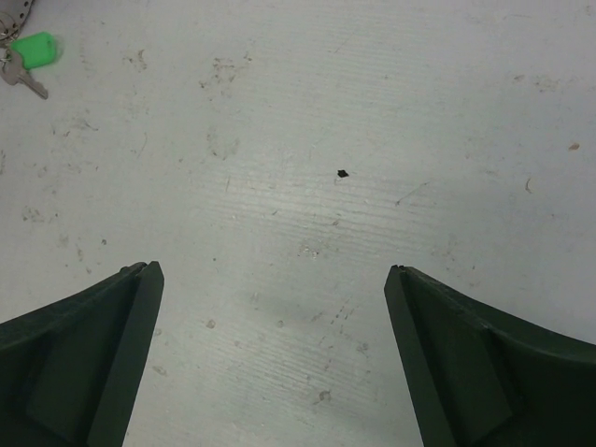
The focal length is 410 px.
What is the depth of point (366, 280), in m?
0.224
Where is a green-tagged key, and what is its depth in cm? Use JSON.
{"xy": [35, 47], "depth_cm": 29.8}
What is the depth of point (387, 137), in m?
0.230
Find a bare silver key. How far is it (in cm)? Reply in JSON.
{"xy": [15, 75], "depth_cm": 30.8}
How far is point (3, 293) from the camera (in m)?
0.289
